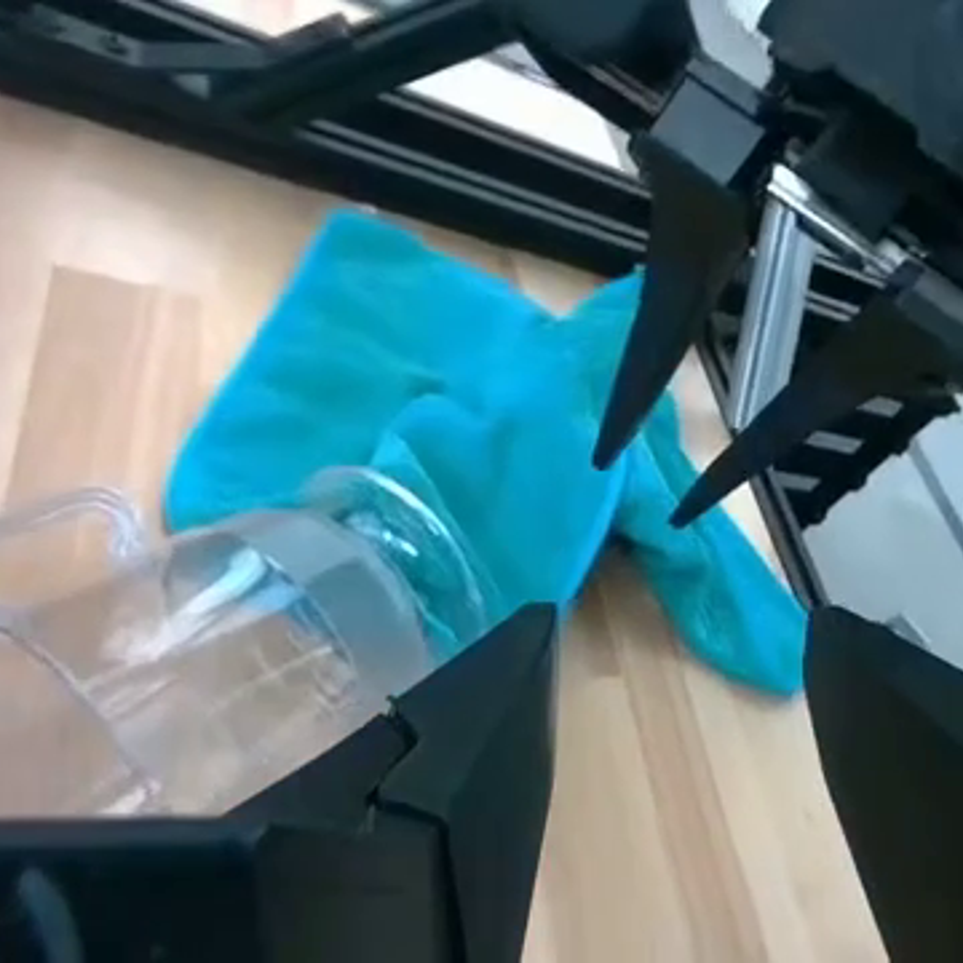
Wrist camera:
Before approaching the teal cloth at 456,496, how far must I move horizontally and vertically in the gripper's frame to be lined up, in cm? Left: 5.7cm, down: 3.8cm
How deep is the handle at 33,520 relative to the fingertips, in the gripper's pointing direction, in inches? 4.2in
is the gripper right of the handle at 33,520 Yes
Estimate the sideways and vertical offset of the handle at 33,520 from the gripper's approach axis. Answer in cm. Left: 15.8cm, down: 2.7cm
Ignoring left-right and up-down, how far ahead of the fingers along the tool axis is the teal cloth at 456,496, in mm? 155mm
